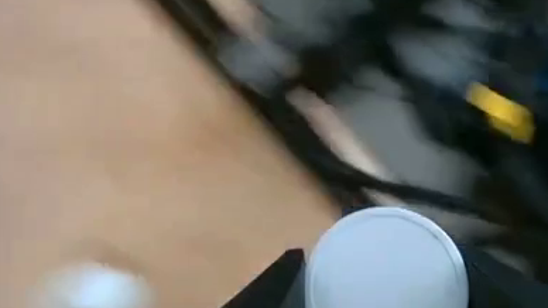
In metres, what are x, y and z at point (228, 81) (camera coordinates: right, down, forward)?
(-0.059, -0.096, 0.629)

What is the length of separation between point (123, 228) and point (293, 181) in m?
0.268

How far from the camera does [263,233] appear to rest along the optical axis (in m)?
0.558

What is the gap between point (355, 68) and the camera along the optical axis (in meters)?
0.579

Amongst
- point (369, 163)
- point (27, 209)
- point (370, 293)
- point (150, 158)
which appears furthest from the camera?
point (369, 163)

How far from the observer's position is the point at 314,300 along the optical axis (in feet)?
0.310

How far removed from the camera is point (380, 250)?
0.318 ft

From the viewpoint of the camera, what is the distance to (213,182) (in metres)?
0.535

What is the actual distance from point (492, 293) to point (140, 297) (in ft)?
1.270

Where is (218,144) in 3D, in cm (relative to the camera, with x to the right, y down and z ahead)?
(-6.5, -1.0, 56.8)

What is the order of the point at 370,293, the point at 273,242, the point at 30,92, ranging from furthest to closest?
the point at 273,242 → the point at 30,92 → the point at 370,293

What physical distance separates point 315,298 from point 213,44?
22.02 inches

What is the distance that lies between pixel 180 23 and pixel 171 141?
17.6 centimetres

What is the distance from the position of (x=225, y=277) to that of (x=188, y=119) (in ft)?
0.613

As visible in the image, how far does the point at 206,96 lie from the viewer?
1.928 feet

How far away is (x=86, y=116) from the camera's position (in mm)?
457

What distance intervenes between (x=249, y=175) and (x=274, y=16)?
30.1 cm

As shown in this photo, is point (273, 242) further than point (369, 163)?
No

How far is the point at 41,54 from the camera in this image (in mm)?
452

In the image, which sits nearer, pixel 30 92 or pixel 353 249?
pixel 353 249

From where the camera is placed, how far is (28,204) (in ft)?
1.266

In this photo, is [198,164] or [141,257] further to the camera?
[198,164]

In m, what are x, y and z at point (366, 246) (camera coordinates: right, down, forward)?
(0.020, 0.020, 0.098)
